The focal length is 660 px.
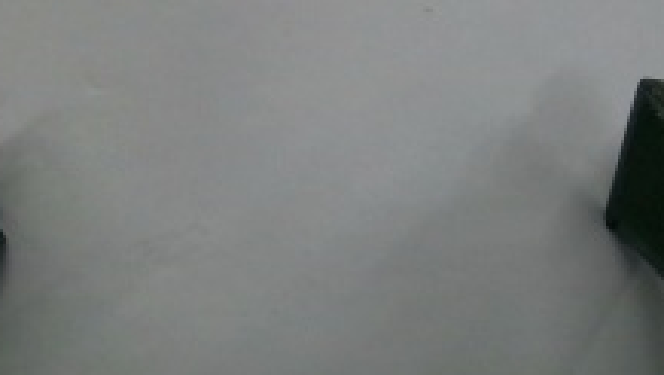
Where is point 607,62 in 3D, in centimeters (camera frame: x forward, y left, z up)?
(11.4, -4.6, 2.1)

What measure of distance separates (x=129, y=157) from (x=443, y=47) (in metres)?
0.054

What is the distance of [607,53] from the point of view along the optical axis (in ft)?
0.376

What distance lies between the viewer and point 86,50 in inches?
4.04

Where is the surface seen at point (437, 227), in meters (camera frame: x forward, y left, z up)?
(0.102, -0.015, -0.006)

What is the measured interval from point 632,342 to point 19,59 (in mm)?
102

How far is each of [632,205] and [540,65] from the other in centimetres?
2.8

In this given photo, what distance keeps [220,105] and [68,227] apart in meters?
0.030

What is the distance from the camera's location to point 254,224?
9.8 cm

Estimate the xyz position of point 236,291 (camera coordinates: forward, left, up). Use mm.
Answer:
(95, 14, -15)

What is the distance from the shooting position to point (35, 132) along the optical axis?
98mm

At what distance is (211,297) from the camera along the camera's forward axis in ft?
0.311

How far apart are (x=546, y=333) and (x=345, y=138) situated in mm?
40

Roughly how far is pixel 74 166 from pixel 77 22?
0.025 m

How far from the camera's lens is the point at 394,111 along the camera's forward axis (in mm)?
106

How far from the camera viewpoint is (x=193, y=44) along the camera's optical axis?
0.345 ft

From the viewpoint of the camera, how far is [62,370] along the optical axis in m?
0.090

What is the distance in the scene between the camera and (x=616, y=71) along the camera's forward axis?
0.373 feet
